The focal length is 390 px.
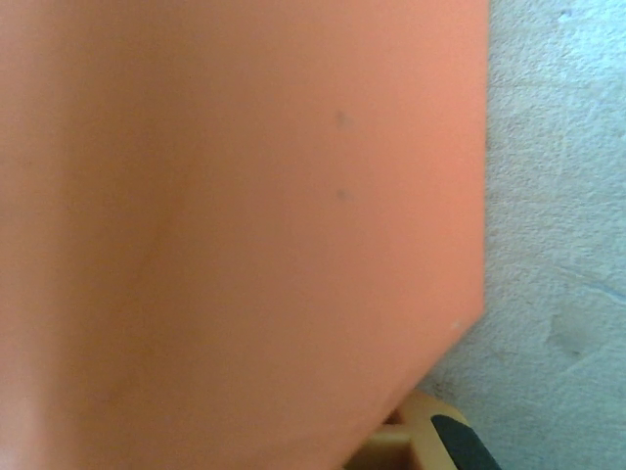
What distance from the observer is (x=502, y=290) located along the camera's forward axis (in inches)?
2.68

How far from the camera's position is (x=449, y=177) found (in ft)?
0.209

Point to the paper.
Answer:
(245, 226)

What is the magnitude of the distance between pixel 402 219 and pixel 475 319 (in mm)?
26

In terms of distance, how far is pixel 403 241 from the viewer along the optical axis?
61mm

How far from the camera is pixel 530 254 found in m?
0.065

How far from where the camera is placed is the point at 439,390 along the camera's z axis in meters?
0.076

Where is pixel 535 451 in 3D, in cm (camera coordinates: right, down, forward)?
(3.9, 3.8, 6.6)

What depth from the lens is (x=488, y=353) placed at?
0.070 metres

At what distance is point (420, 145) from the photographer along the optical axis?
0.061m

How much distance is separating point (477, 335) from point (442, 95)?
0.142 feet

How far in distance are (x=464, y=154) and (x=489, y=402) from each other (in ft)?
0.149

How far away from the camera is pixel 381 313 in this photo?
0.060 m

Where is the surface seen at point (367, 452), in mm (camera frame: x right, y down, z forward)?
(9, 35, 60)
